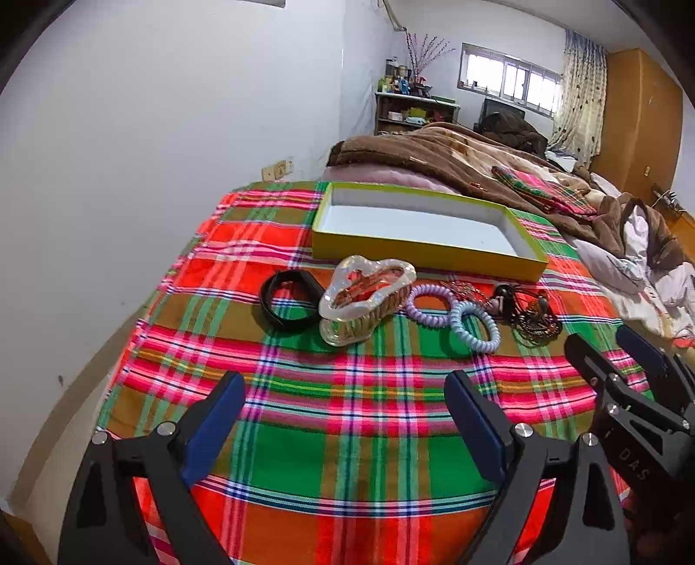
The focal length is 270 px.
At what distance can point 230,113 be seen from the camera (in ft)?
2.619

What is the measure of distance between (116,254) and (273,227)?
0.698 metres

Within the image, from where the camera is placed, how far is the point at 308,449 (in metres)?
0.142

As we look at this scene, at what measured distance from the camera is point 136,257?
69.4cm

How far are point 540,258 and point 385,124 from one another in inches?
93.61

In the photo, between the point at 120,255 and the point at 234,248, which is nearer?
the point at 234,248

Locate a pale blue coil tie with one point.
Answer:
(473, 326)

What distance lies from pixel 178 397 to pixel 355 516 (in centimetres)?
14.3

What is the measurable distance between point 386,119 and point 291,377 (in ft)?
8.230

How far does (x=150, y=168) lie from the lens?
616 millimetres

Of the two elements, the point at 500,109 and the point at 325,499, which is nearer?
the point at 325,499

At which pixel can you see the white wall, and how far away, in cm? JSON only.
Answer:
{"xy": [130, 173], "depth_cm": 55.2}

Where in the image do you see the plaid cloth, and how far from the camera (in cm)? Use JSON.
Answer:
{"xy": [347, 434], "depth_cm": 14.9}

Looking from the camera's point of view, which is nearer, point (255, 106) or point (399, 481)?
point (399, 481)

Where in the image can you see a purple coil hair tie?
[428,299]

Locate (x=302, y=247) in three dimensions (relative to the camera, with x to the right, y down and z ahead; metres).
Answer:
(-0.045, -0.057, 0.292)

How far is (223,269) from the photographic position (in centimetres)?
25.7

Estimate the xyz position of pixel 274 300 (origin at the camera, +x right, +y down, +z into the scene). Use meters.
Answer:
(-0.061, 0.001, 0.235)

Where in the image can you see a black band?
[286, 301]

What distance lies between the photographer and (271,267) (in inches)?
10.35

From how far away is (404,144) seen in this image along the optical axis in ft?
1.985

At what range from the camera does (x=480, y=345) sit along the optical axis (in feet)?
0.619
